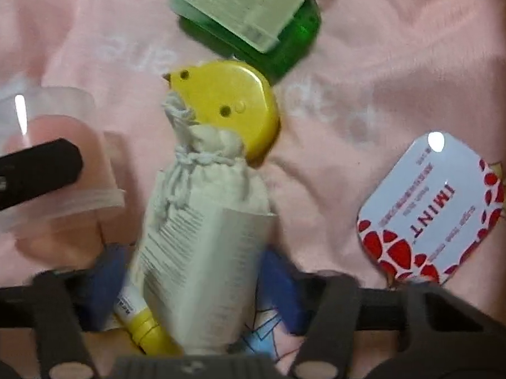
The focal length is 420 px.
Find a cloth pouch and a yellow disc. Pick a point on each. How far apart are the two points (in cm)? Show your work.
Cloth pouch: at (201, 202), depth ≈ 13.8 cm
Yellow disc: at (235, 107), depth ≈ 20.0 cm
Offset in the image plane ≈ 4.2 cm
Depth offset = 20.0 - 13.8 = 6.2 cm
Total distance = √(offset in the image plane² + depth offset²) = √(4.2² + 6.2²) = 7.5 cm
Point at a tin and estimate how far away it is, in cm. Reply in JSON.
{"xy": [432, 213], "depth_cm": 14.3}
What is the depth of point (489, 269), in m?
0.133
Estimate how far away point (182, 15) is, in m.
0.227
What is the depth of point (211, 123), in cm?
20.1
